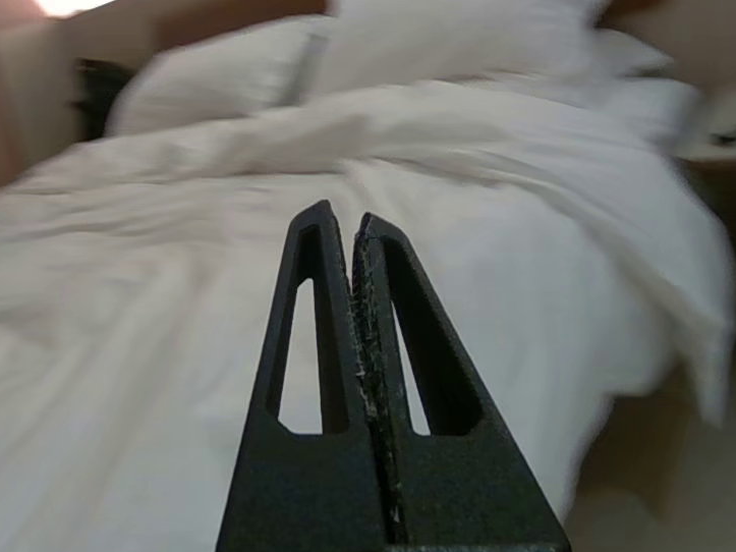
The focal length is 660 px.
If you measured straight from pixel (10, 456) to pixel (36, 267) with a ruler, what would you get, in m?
About 0.600 m.
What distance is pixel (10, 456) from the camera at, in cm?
Looks like 52.4 cm.
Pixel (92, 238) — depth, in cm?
Its depth is about 113.3 cm.
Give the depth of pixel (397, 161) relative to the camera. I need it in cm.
Looks like 103.6 cm.
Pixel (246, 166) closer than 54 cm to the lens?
no
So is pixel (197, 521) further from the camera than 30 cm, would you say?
yes
